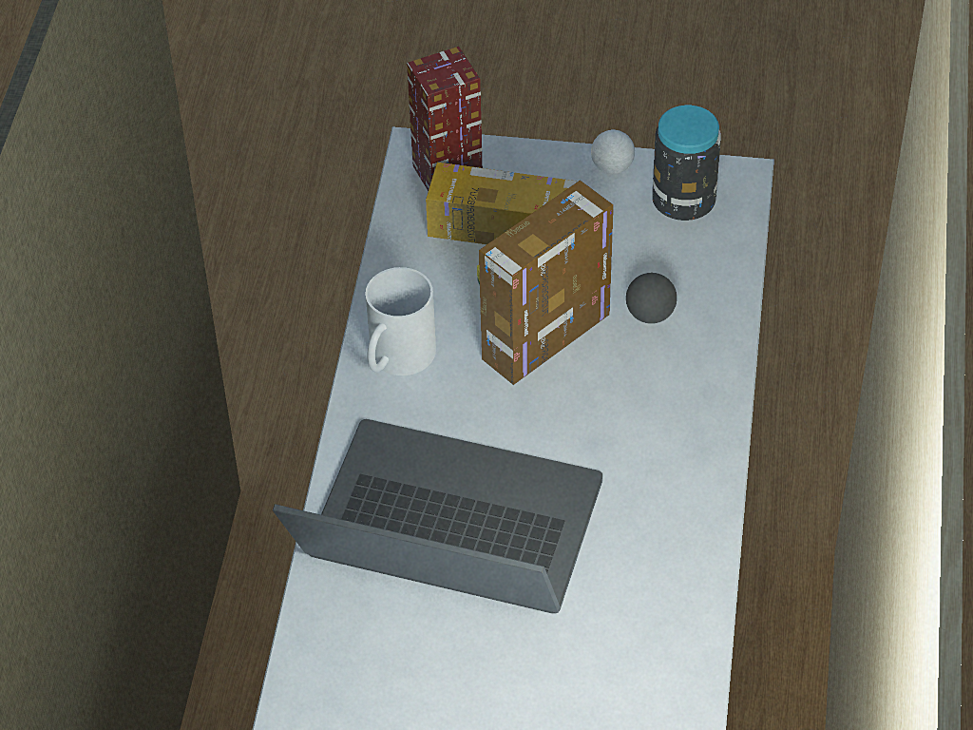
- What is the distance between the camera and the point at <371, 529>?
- Maybe 2.66 m.
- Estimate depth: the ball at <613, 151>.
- 3.23 m, roughly.
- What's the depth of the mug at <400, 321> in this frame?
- About 2.97 m.
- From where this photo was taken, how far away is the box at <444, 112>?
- 3.14 m.
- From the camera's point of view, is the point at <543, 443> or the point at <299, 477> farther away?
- I think the point at <299, 477>.
